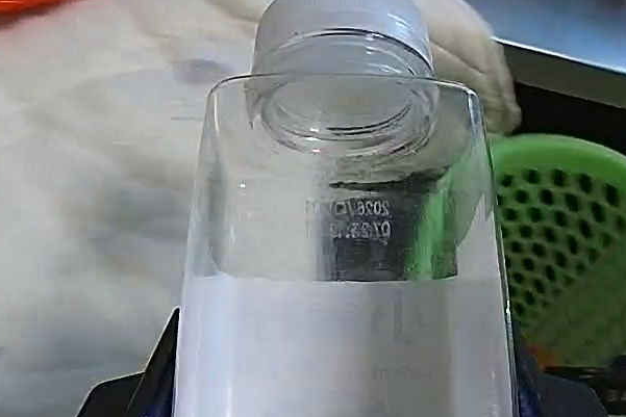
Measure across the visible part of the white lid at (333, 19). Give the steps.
Real size ≈ 3.4 cm
Edges: (260, 21), (422, 18)
Size in pixels = √((422 − 260)² + (21 − 18)²) = 162 px
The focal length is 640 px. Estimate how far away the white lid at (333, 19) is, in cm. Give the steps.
Distance from the camera = focal length × real size / size in pixels = 640 × 3.4 / 162 = 13.4 cm
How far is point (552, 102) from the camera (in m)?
0.441
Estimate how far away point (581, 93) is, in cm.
42.1
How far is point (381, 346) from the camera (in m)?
0.090
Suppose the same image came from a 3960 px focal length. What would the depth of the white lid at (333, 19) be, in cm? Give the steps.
Distance from the camera = focal length × real size / size in pixels = 3960 × 3.4 / 162 = 83.1 cm
